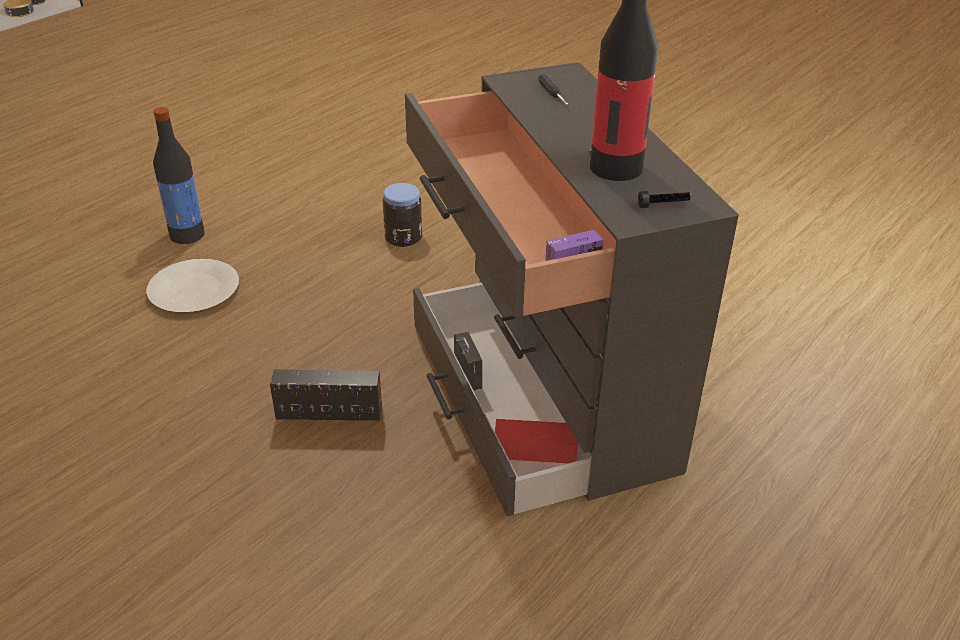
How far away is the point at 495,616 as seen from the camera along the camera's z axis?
139.8 centimetres

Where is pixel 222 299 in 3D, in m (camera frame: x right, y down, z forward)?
(-0.517, -0.041, 1.955)

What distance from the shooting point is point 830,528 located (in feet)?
5.016

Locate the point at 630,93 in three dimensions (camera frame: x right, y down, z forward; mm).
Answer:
(199, -300, 1289)

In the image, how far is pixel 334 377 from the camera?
167.2cm

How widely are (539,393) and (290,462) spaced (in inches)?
17.91

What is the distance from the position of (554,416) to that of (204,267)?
0.835 metres

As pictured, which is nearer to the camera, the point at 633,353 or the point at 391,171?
the point at 633,353

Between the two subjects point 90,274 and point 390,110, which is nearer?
point 90,274

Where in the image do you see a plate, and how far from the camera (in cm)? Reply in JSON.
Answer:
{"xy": [192, 285], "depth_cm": 200.8}

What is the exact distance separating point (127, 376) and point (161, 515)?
0.358 metres

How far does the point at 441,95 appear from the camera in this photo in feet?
8.931

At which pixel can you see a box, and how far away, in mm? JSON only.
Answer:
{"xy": [469, 359], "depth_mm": 1719}

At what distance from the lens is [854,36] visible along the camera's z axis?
3.079m

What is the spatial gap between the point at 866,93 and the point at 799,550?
1716 mm

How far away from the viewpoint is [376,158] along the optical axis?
2.439 meters

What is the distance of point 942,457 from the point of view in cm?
165.1

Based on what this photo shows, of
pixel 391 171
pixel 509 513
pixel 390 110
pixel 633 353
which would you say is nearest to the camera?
pixel 633 353

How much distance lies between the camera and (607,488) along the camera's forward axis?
156.6 cm
